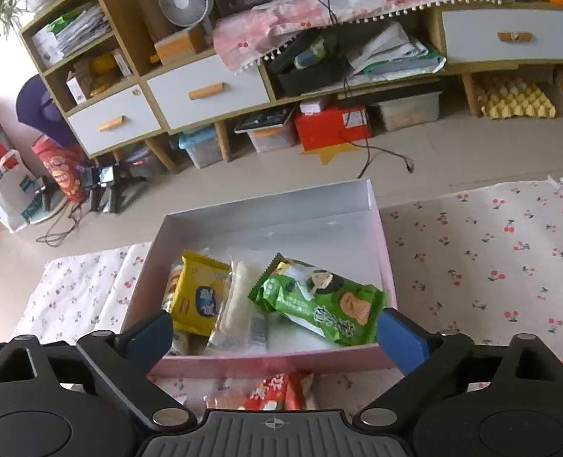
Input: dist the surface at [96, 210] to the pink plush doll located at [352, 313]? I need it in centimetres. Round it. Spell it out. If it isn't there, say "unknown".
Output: unknown
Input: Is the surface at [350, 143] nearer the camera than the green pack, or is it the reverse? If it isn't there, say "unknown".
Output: The green pack
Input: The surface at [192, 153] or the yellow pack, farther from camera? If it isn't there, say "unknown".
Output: The surface at [192, 153]
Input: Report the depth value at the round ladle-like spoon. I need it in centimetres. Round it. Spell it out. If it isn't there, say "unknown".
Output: unknown
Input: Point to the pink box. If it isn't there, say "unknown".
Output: [381, 243]
